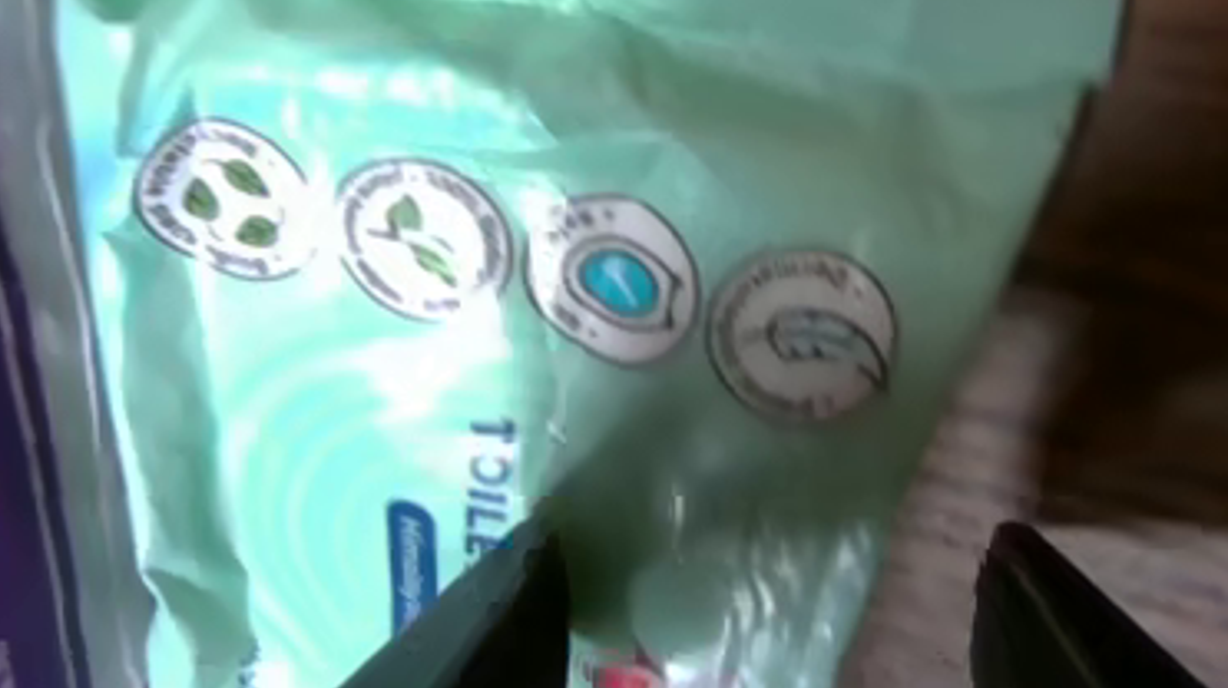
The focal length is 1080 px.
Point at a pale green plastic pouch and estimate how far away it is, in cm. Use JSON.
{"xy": [561, 180], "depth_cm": 7.9}
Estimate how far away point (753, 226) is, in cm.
7.9
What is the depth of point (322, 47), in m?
0.08
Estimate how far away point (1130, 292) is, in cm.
9.1
